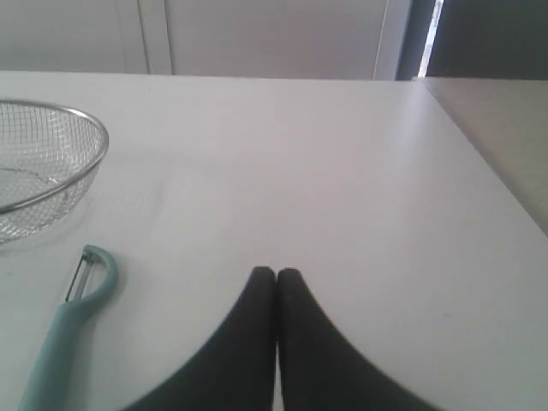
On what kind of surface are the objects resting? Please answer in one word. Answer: Table
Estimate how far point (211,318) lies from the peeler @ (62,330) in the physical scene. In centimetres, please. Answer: 9.9 cm
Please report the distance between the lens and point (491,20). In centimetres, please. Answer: 94.6 cm
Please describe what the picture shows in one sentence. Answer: The picture shows a white tabletop with a wire mesh basket and a teal-handled peeler on the left, and dark gripper fingers extending in from the bottom edge.
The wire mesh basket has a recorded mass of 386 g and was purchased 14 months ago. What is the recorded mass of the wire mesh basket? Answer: 386 g
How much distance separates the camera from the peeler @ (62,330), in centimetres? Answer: 28.1 cm
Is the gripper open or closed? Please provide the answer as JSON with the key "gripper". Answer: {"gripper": "closed"}
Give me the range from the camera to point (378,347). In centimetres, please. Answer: 29.5 cm
